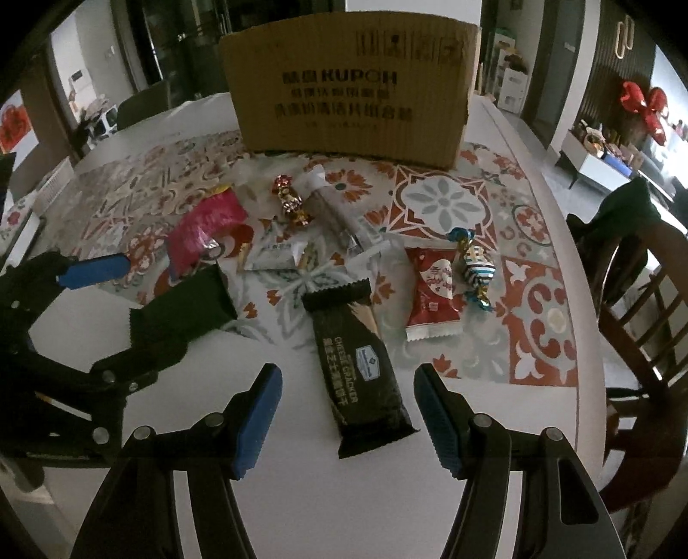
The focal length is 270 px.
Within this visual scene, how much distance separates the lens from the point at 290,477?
11.3 centimetres

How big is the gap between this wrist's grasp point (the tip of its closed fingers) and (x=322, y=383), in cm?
2.1

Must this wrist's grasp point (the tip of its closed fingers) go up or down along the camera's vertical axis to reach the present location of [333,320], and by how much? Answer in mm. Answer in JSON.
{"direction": "up", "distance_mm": 23}

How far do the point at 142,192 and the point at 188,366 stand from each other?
0.281m

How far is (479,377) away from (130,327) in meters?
0.239

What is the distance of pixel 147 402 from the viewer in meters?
0.131

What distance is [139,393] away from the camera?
5.27 inches

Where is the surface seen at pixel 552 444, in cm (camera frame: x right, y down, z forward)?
(6.1, 4.4, 5.2)

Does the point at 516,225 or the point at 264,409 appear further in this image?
the point at 516,225

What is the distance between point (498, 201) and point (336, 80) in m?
0.182

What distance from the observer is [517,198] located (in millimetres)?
214

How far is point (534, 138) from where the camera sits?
73.25 inches

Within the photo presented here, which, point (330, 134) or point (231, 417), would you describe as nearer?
point (231, 417)

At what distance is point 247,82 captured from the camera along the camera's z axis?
0.590 ft

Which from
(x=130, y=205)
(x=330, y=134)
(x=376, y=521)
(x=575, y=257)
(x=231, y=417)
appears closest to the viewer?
(x=231, y=417)

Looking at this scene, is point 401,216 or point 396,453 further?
point 401,216

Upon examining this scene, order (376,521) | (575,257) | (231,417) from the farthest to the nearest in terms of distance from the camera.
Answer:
(575,257), (376,521), (231,417)

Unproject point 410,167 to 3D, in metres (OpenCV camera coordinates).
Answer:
(0.061, -0.126, 0.235)

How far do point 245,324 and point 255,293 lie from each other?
2.3 centimetres

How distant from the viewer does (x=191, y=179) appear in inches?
9.97

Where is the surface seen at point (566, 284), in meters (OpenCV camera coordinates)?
(0.177, -0.010, 0.162)

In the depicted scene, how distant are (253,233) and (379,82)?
16.4 centimetres

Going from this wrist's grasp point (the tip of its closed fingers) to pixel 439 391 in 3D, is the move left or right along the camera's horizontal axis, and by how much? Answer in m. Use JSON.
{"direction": "right", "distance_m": 0.031}

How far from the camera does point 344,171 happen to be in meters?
0.234

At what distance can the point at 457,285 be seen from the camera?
0.537ft

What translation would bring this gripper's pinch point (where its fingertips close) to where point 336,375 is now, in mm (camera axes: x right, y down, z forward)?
(-7, 4, 2)

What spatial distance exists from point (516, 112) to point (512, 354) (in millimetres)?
3628
